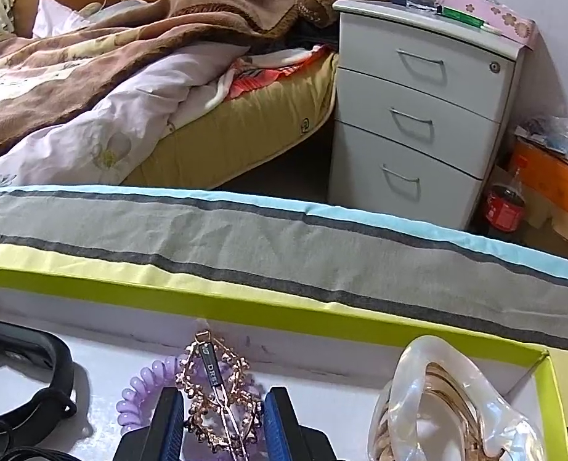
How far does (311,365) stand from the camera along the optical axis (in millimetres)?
134

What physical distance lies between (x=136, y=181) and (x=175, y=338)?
46.9 centimetres

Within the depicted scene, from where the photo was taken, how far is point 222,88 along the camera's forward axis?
27.41 inches

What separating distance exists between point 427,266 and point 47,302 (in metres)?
0.185

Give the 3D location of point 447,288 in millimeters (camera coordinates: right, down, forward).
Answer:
(84, 26, 180)

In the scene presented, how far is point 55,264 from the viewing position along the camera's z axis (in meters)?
0.179

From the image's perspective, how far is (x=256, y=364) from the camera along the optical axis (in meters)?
0.137

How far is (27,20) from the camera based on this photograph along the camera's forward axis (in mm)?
1608

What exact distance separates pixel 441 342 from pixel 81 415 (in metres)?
0.130

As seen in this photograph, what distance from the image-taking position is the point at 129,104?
50.4 centimetres

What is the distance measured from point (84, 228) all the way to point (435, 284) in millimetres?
197

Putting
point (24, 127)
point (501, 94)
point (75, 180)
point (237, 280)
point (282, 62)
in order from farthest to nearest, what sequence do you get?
point (282, 62)
point (501, 94)
point (24, 127)
point (75, 180)
point (237, 280)

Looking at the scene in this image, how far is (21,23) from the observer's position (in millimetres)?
1668

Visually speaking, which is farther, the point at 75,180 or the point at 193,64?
the point at 193,64

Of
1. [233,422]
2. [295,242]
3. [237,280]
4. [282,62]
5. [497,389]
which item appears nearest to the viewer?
[233,422]

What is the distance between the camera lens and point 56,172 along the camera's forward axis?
413mm

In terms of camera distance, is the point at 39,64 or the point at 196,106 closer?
the point at 196,106

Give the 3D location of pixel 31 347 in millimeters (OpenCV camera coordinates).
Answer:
(-97, 42, 118)

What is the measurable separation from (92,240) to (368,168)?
2.628 feet

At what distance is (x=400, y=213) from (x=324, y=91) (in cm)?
34.1

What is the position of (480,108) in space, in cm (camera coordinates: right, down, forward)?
(39.8, -25.9, 66.4)

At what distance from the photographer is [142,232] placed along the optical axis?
19.9 centimetres

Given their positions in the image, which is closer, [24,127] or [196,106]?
[24,127]
